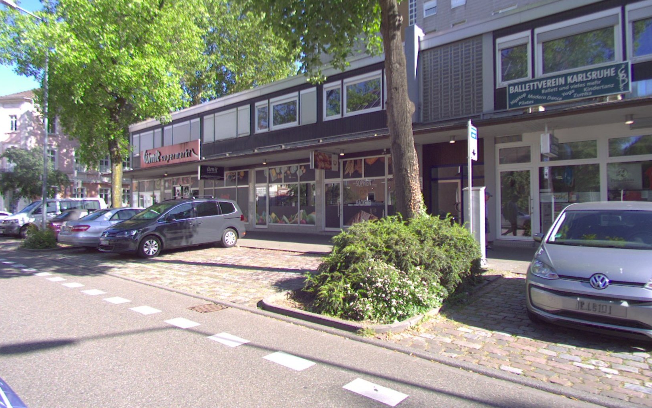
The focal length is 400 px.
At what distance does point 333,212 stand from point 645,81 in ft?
35.5

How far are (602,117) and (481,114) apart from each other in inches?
138

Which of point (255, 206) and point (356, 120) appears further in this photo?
point (255, 206)

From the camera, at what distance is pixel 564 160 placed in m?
11.6

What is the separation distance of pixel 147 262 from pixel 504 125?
10554mm

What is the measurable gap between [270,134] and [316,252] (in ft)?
30.0

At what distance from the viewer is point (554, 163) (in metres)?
11.8

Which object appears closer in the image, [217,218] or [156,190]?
[217,218]

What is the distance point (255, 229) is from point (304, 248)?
7.78 m

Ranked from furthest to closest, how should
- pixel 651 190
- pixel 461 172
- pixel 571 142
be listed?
pixel 461 172
pixel 571 142
pixel 651 190

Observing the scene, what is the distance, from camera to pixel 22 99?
1517 inches

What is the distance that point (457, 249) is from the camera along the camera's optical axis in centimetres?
625

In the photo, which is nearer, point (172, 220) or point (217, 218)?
point (172, 220)

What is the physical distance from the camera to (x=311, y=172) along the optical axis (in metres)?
17.7

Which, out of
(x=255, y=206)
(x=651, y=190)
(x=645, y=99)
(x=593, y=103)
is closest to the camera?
(x=645, y=99)

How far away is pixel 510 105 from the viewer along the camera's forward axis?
12.5 m

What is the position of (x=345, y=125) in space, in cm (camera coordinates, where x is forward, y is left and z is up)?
(1662, -79, 320)

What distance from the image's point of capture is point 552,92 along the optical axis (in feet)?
33.0

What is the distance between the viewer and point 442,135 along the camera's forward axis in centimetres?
1262

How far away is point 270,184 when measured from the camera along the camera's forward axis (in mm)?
19375

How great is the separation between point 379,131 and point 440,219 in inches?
364

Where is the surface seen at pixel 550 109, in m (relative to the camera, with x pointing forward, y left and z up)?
(11.80, -6.57, 2.68)

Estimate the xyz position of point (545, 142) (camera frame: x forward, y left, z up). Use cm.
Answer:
(1049, -570, 156)
